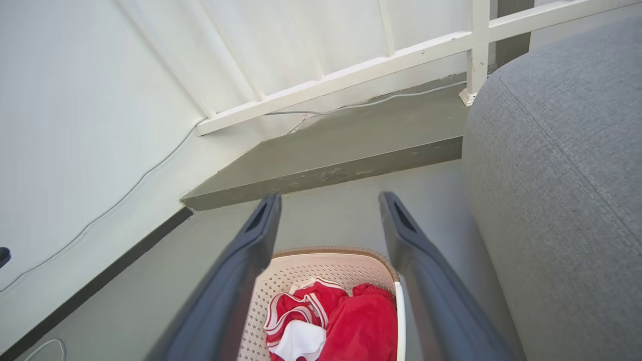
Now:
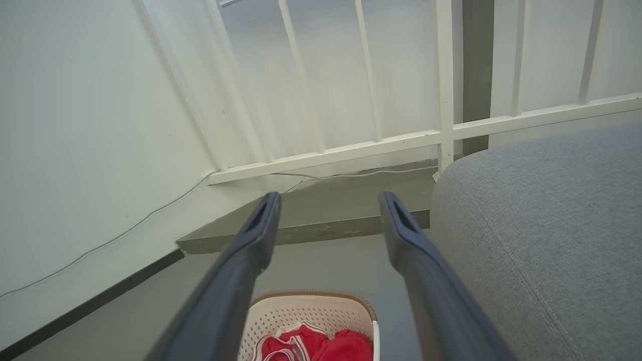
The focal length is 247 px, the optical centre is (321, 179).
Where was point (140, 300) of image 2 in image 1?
[157, 261]
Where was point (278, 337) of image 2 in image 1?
[292, 294]
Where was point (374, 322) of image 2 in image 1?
[396, 283]
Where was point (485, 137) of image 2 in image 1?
[526, 35]
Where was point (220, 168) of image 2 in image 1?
[208, 115]
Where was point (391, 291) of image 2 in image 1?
hidden
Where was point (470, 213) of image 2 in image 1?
[536, 145]
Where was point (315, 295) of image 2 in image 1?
[326, 252]
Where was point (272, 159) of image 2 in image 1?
[263, 97]
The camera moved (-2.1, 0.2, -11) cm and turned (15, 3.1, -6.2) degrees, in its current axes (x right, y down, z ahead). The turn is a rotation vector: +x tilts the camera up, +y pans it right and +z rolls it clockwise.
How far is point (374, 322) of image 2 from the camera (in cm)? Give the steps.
Same point in image 1: (396, 283)
Lens distortion: small
Without the rotation = (396, 283) rotated by (-15, -3.1, 6.2) degrees = (376, 377)
Parallax in y = 377 - 322 = 55 px
Pixels from centre = 377 - 179 = 198 px
Depth = (focal length × move down - pixels from centre × move ahead) / parallax = (247 × 0.2 - 198 × (-11)) / 55 = (49.4 - (-2178)) / 55 = 2227.4 / 55 = 40.5 cm
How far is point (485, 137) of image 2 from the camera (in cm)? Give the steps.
Same point in image 1: (526, 35)
Lens distortion: too large to triangulate
Depth ≈ 87.3 cm
